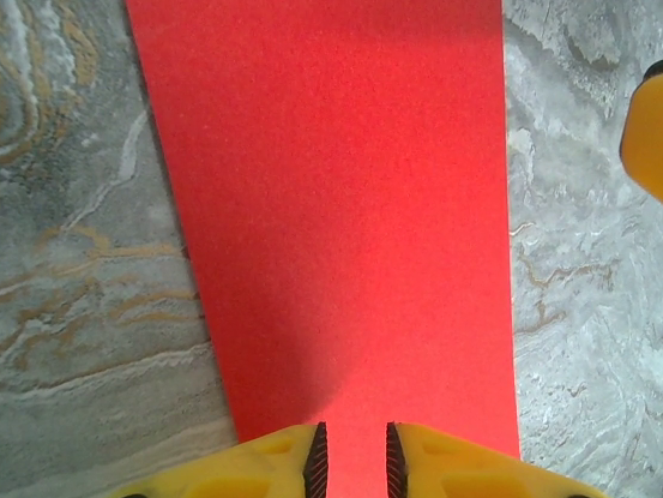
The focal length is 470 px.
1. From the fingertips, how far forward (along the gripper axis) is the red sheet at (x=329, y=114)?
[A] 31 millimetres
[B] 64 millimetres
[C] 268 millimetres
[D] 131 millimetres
A
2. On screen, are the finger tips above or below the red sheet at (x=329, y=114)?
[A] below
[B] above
A
